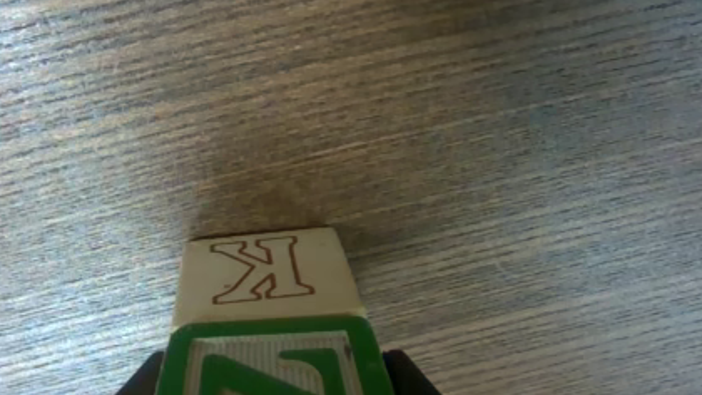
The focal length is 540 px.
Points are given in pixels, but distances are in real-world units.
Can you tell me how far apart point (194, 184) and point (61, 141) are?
2.6 cm

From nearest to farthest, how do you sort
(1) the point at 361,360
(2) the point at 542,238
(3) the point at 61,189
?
(1) the point at 361,360, (3) the point at 61,189, (2) the point at 542,238

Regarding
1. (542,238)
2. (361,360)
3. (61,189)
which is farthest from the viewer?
(542,238)

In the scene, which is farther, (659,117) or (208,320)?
(659,117)

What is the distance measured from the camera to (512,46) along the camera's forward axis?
10.5cm

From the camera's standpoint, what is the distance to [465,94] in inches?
4.20

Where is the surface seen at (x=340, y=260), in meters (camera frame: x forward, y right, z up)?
(0.099, -0.002, -0.011)

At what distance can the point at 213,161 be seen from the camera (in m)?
0.102

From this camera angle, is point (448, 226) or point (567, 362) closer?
point (448, 226)

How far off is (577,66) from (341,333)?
0.070 m

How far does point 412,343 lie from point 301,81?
0.067 m

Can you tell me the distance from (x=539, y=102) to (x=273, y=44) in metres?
0.053

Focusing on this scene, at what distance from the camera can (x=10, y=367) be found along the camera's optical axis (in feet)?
0.366

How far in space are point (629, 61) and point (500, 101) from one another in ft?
0.085

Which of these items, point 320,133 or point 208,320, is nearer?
point 208,320

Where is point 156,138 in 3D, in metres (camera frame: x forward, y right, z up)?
(0.098, -0.037, 0.011)

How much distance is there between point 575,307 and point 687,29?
0.063 m

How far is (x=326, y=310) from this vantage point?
0.084 metres

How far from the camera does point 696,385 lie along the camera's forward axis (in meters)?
0.153

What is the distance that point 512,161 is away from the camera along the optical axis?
11.5cm

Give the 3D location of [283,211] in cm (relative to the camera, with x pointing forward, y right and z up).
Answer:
(10.9, -1.4, -0.3)

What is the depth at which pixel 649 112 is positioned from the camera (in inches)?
4.58

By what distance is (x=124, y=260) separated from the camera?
0.107m
